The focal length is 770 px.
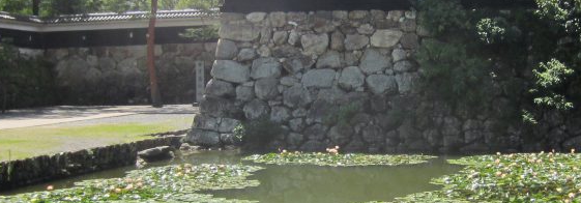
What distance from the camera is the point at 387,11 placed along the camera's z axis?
651 inches

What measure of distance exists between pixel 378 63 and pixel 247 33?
311 cm

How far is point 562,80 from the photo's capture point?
14904mm

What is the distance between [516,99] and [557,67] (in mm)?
1051

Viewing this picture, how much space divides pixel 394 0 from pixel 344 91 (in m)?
2.25

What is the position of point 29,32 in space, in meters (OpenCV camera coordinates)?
(-8.75, -2.37, 27.41)

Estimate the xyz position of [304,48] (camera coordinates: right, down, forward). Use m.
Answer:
(0.34, -1.18, 17.07)

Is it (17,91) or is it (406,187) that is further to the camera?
(17,91)

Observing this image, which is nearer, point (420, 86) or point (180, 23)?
point (420, 86)

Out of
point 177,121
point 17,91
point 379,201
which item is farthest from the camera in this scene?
point 17,91

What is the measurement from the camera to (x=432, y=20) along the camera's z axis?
15.8 meters

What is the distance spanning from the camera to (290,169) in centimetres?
1338

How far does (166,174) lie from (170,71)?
15.3m

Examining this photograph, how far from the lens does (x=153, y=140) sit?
51.4 feet

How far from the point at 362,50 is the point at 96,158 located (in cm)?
614

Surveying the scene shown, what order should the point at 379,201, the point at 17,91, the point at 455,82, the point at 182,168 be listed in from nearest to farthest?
the point at 379,201, the point at 182,168, the point at 455,82, the point at 17,91

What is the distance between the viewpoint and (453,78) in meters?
15.1

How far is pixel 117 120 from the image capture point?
64.9ft

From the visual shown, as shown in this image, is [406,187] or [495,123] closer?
[406,187]

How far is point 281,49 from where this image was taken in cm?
1726

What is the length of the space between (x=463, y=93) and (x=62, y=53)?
17.0 metres

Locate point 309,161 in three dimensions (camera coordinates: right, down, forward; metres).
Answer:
(0.36, 1.08, 14.13)

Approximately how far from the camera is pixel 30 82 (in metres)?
26.1
